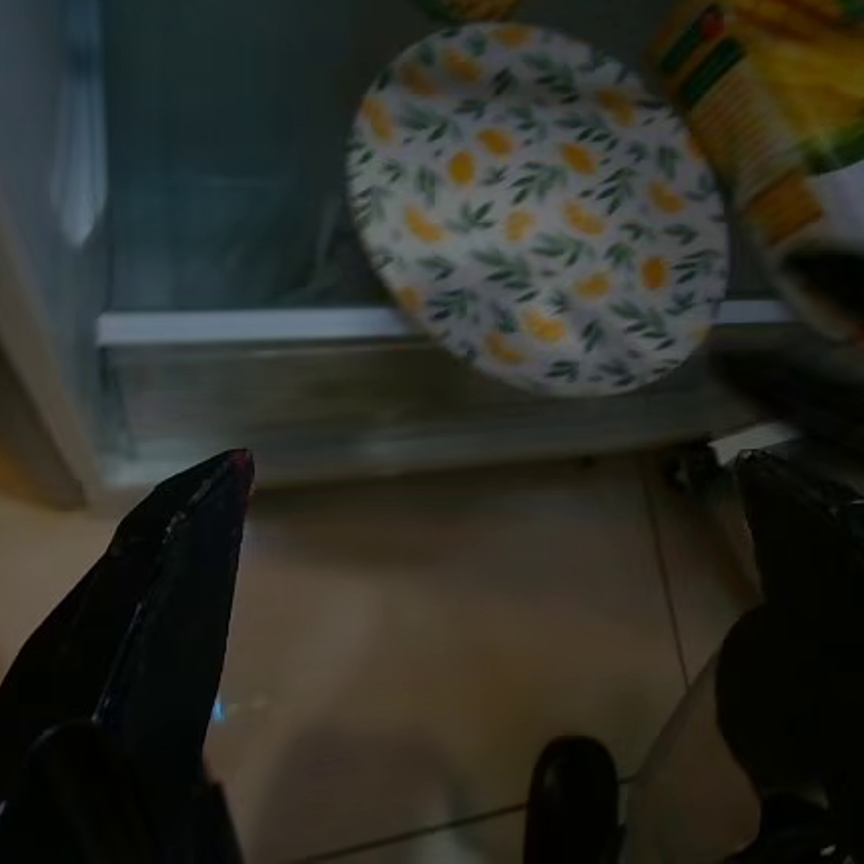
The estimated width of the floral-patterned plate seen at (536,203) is 14.7 centimeters.
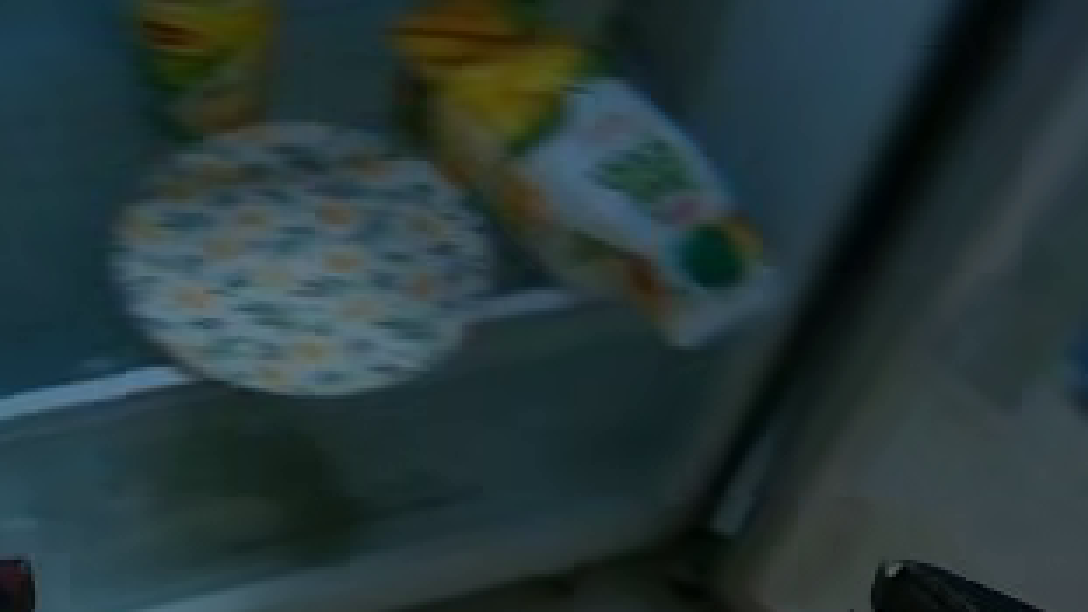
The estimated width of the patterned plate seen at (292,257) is 15.3 centimeters.
